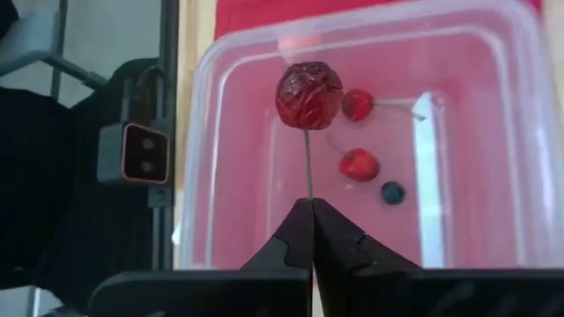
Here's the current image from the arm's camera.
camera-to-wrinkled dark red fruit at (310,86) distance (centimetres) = 10
